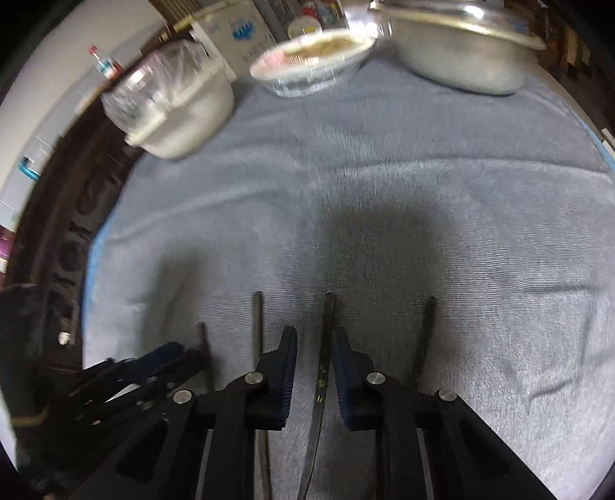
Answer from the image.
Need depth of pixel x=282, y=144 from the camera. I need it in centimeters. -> approx. 20.8 centimeters
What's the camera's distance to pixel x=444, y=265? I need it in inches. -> approx. 5.0 inches
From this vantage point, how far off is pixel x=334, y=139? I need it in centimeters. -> approx. 18.7 centimeters
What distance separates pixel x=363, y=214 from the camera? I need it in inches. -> approx. 6.1 inches
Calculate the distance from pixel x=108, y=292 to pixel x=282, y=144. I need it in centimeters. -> approx. 31.0 centimeters
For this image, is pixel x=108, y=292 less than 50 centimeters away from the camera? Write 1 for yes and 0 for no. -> 1
